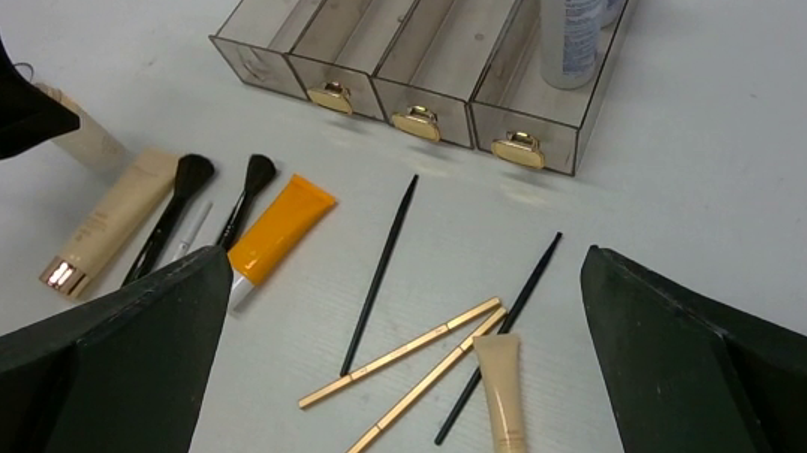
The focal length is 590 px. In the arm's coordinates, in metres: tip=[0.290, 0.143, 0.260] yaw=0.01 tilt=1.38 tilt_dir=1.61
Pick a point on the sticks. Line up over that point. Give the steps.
Sticks: at (399, 353)
Going straight down, the gripper lands at: (487, 411)
Offset right in the image ~ -0.058 m
Offset up in the image ~ 0.039 m
Image right, in the arm's axes = (cos(yaw), sin(yaw)) = (cos(0.01), sin(0.01)) = (1.000, 0.010)
Image up, in the arm's axes = (-sin(yaw), cos(yaw)) = (-0.010, 1.000)
Move = offset right * image right + offset up * image up = -0.058 * (1.000, 0.010) + 0.039 * (-0.010, 1.000) = (-0.058, 0.038) m
New position = tip + move = (0.290, 0.143) + (-0.058, 0.038) = (0.232, 0.181) m
Distance to move = sqrt((-0.058)**2 + 0.038**2) = 0.069 m
Already lined up (within 0.02 m)? 0.069 >= 0.02, so no
